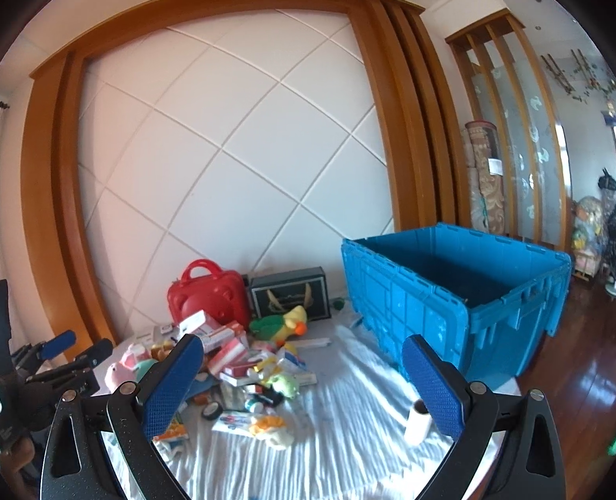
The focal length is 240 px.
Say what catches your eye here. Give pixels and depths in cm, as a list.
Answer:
- white roll (418, 425): 31.0 cm
- blue crate (461, 299): 26.4 cm

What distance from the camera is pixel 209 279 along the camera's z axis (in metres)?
0.803

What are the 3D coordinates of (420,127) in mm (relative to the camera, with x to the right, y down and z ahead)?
(534, -588, 955)

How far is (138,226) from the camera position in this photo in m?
0.874

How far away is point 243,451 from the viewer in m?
0.356

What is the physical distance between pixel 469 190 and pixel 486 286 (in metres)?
0.786

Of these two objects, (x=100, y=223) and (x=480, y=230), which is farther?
(x=480, y=230)

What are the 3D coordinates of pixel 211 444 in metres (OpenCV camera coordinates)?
(-0.210, 0.420, 0.368)

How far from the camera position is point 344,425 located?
1.341 ft

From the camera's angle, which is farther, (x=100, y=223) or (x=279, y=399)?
(x=100, y=223)

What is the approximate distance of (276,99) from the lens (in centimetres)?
93.3

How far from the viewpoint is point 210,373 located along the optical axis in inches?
21.00

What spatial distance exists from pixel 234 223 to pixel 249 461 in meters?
0.869

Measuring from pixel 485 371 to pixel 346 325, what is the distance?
0.542 m

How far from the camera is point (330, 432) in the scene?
39.4 cm

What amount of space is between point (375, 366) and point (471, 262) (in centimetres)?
44.6

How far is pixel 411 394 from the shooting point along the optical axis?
1.470ft

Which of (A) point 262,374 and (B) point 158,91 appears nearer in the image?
(A) point 262,374
